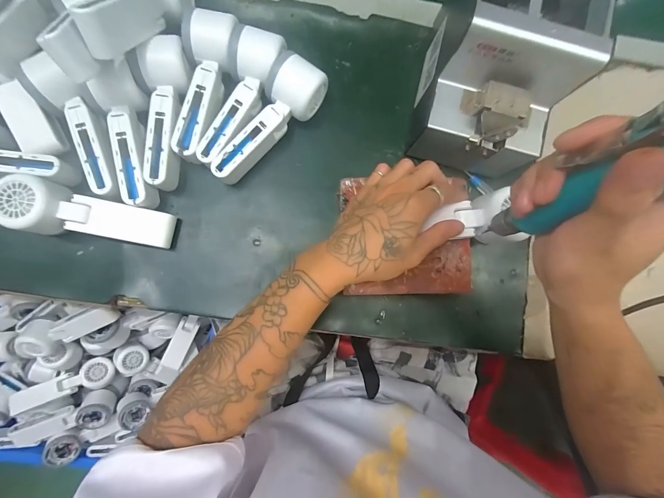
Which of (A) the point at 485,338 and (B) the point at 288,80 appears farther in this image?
(A) the point at 485,338

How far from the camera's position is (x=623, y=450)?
26.1cm

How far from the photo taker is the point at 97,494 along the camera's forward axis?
21.9 cm

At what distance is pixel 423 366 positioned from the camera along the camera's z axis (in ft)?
1.72

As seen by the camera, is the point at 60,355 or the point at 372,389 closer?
the point at 372,389

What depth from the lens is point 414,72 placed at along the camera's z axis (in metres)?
0.39

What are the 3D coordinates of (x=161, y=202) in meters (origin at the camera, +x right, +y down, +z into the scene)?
(-0.202, -0.055, 0.364)

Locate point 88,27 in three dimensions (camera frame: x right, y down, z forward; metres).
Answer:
(-0.212, -0.193, 0.268)

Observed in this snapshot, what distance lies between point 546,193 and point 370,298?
8.46 inches

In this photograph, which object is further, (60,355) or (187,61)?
(60,355)

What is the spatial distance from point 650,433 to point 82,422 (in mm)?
852

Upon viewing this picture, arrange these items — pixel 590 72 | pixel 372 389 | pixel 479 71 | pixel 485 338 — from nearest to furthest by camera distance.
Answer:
pixel 590 72, pixel 479 71, pixel 485 338, pixel 372 389

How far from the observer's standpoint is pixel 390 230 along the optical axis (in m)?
0.27

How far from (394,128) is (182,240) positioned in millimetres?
298

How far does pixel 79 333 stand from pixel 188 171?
424mm

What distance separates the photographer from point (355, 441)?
1.104 feet

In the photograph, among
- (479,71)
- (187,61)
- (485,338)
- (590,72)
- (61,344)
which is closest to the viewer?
(590,72)

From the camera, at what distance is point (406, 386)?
0.49 meters

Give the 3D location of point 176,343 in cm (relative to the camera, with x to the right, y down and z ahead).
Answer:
(-31.8, 19.3, 63.0)

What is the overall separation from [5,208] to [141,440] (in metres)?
0.26

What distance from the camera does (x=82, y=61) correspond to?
0.928ft

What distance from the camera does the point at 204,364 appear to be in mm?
274

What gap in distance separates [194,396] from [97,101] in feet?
1.05
